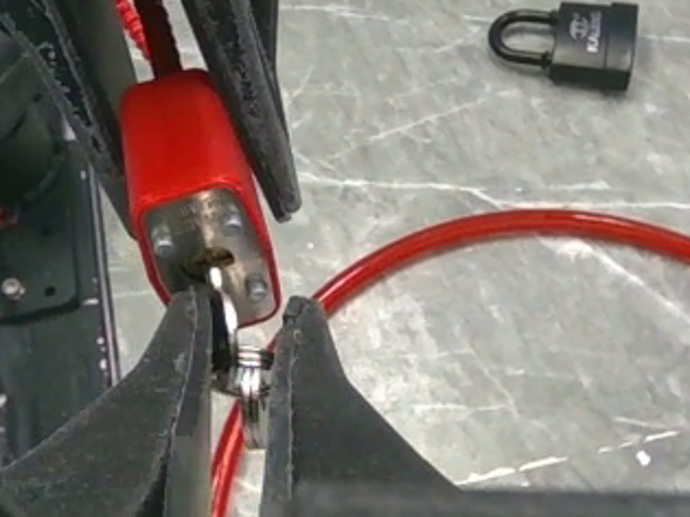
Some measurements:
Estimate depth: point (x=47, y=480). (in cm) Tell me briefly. Around 7.7 cm.
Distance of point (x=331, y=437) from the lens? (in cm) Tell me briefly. Roughly 9.1 cm from the viewpoint.
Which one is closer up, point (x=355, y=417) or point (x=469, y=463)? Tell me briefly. point (x=355, y=417)
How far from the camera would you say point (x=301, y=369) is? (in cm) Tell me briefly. 11.0 cm, roughly.
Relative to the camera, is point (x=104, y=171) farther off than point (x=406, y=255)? no
